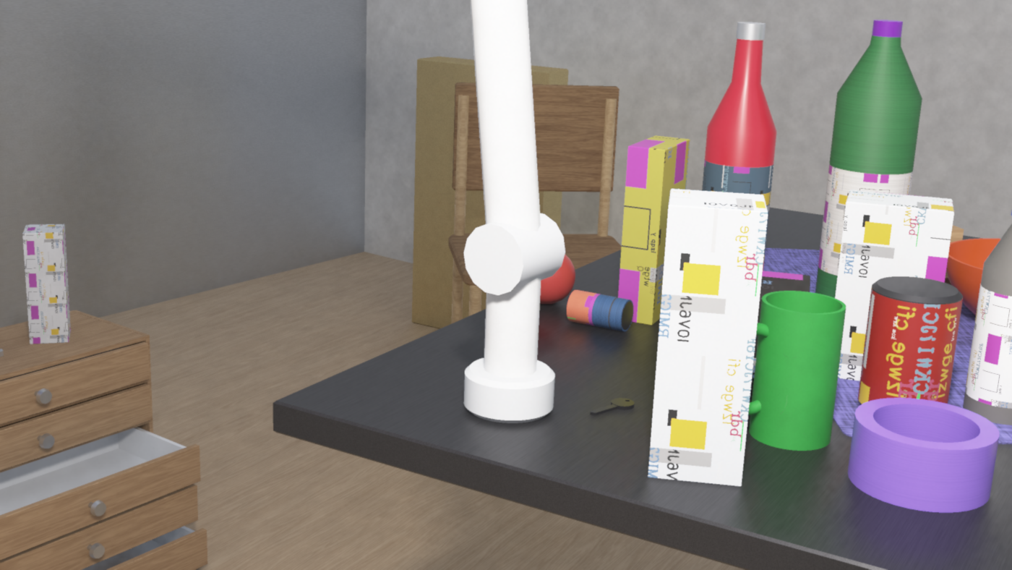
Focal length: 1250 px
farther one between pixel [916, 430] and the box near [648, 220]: the box near [648, 220]
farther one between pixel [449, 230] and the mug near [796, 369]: pixel [449, 230]
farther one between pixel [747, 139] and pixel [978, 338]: pixel [747, 139]
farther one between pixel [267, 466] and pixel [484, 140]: pixel [267, 466]
